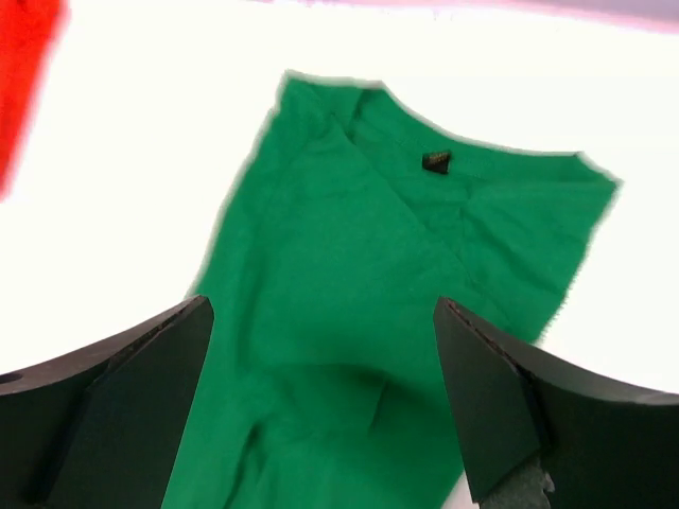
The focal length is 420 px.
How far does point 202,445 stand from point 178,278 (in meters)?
0.128

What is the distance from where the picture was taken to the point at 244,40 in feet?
1.104

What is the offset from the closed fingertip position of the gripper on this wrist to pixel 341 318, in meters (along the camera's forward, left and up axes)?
(0.129, -0.007, -0.022)

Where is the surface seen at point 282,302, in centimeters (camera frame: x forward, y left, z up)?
(28.9, 4.0, -2.9)

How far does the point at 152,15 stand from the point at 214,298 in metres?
0.272

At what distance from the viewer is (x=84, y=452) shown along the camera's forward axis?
2.99 inches

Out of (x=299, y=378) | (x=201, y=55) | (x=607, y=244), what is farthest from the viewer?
(x=201, y=55)

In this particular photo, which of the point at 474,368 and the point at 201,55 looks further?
the point at 201,55

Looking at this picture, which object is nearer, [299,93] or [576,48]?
[576,48]

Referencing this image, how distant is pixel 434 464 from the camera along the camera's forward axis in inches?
9.77

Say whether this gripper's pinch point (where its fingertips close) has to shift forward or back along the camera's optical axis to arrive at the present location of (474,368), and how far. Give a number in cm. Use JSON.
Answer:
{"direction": "back", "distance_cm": 4.3}

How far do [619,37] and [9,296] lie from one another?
0.537 metres

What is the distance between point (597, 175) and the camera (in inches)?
9.47

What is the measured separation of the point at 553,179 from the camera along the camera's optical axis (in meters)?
0.249

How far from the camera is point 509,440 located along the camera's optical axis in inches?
3.36

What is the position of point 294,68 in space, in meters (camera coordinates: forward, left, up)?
(0.318, 0.035, 0.148)

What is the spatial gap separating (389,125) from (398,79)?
0.033 m

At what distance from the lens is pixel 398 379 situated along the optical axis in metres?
0.262

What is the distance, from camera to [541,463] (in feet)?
0.236

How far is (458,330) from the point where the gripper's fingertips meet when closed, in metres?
0.050

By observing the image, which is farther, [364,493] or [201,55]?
[201,55]

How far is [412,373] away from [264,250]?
0.428ft

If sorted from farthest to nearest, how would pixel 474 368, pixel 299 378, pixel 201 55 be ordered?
pixel 201 55 > pixel 299 378 > pixel 474 368

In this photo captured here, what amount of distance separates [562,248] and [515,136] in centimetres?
7.6

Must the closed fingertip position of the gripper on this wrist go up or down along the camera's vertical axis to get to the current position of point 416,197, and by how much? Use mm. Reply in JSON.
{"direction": "up", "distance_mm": 58}

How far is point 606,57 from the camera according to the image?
24.6 centimetres

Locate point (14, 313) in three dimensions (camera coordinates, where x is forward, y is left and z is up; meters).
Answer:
(0.391, 0.310, -0.050)
